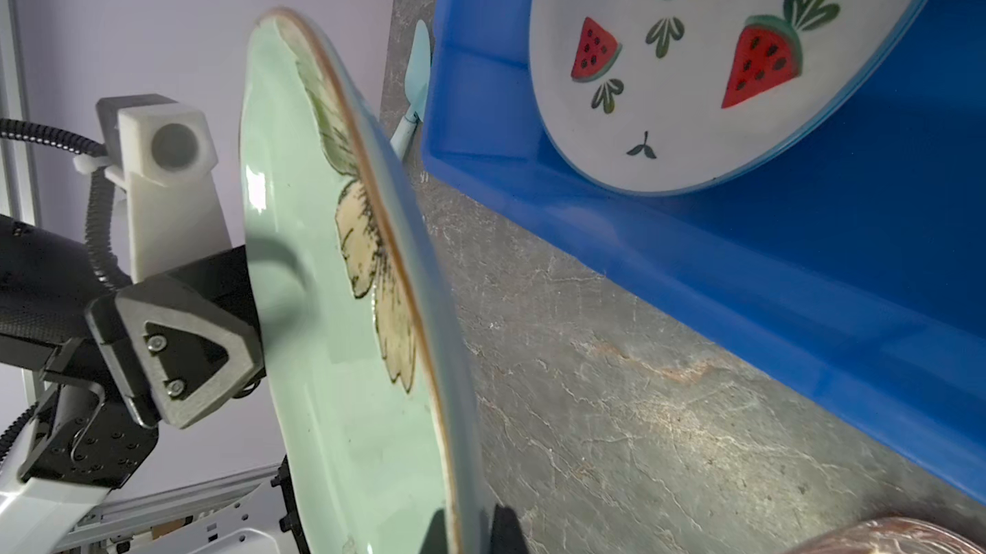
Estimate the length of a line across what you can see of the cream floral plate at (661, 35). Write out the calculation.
Actual span ~ 18.5 cm
Edges: (530, 35), (901, 35)
Span in pixels = 901 - 530 = 371 px
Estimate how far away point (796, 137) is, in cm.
17.3
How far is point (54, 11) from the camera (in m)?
0.475
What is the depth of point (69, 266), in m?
0.261
